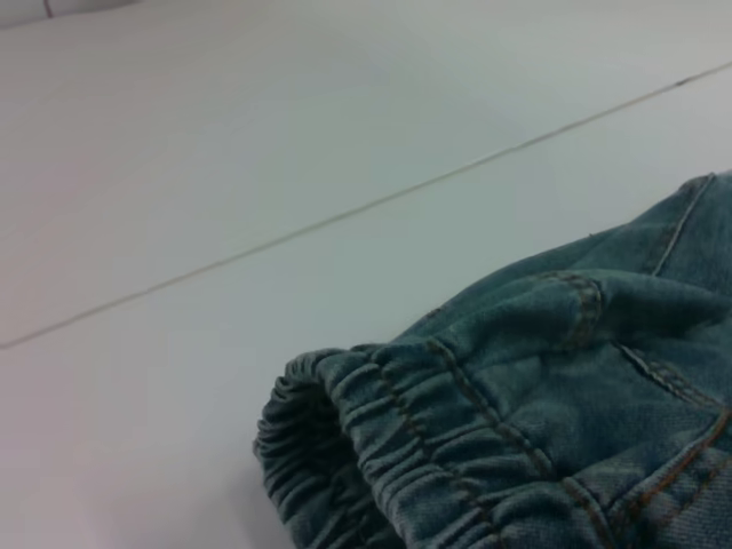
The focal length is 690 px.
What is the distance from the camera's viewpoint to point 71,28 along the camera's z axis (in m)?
0.761

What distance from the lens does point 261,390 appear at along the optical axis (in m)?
0.280

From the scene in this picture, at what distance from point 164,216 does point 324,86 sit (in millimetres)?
207

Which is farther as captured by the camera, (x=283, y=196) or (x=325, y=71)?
(x=325, y=71)

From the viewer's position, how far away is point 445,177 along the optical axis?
409 millimetres

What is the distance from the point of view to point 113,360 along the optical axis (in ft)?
0.992

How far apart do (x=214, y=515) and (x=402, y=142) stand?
0.286 m

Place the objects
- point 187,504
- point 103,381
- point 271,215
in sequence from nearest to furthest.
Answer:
point 187,504 → point 103,381 → point 271,215

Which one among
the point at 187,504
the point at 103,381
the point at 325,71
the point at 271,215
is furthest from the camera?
the point at 325,71

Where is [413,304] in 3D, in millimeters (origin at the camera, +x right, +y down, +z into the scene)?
(25, 12, 314)

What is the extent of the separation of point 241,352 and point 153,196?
6.59 inches

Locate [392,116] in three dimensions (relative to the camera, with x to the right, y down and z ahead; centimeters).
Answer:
(2.4, -11.4, 49.0)

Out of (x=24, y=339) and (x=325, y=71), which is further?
(x=325, y=71)

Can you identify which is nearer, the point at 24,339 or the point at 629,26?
the point at 24,339

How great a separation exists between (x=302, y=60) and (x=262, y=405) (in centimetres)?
41.2

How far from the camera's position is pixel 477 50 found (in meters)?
0.581

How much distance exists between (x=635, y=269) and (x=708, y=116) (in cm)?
19.8

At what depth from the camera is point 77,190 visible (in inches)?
17.34

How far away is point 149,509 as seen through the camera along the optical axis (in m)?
0.240

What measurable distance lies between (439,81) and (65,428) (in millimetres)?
379

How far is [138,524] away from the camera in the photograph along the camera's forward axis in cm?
23.5

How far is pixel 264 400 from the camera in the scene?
275 mm

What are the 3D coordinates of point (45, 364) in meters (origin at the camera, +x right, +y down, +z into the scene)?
(-0.136, 0.037, 0.305)
